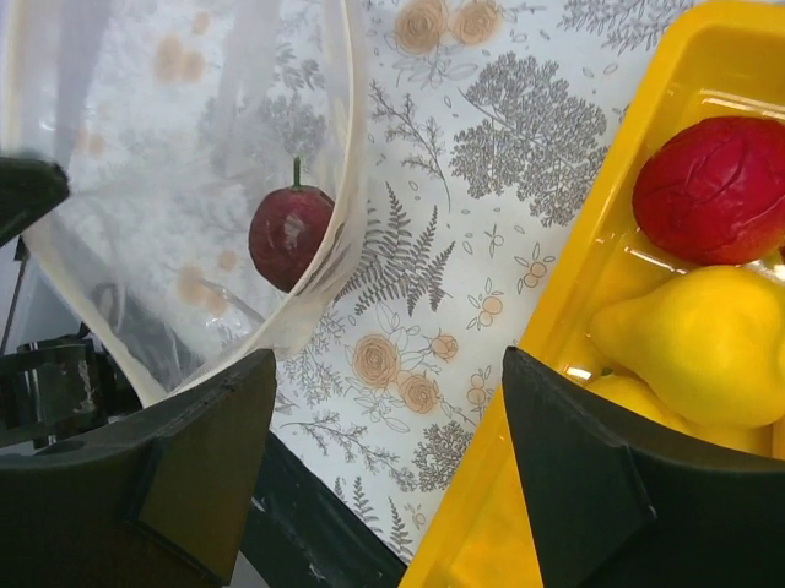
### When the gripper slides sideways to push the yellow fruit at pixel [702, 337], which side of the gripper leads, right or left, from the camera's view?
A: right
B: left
A: right

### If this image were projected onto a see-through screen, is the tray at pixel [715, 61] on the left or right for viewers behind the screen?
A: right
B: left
B: left

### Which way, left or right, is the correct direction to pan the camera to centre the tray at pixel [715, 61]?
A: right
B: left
A: right

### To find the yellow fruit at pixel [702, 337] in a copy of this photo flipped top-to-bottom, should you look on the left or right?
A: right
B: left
A: right

